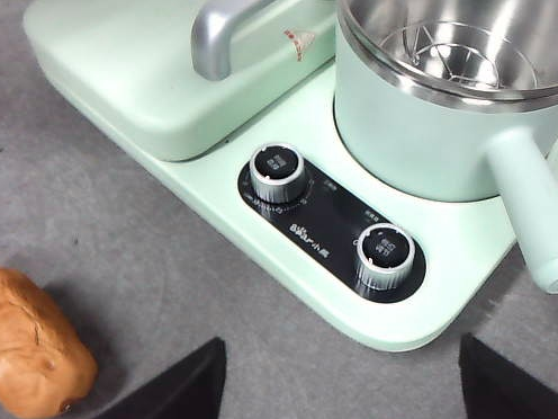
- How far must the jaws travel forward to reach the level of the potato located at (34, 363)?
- About 12.5 centimetres, forward only.
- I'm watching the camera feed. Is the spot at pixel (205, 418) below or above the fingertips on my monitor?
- In the picture, the spot at pixel (205, 418) is below the fingertips.
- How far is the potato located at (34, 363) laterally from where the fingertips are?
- Roughly 16.5 centimetres left.
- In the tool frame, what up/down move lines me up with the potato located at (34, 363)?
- The gripper should go 9.2 centimetres down.
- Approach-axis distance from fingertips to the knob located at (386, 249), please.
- 15.6 centimetres.
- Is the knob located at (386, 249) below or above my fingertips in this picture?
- The knob located at (386, 249) appears above the fingertips in the picture.
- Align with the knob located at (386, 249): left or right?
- It's right for the knob located at (386, 249).
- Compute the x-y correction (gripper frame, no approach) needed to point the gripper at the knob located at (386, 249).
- It's 2.4 centimetres right and 4.0 centimetres down.
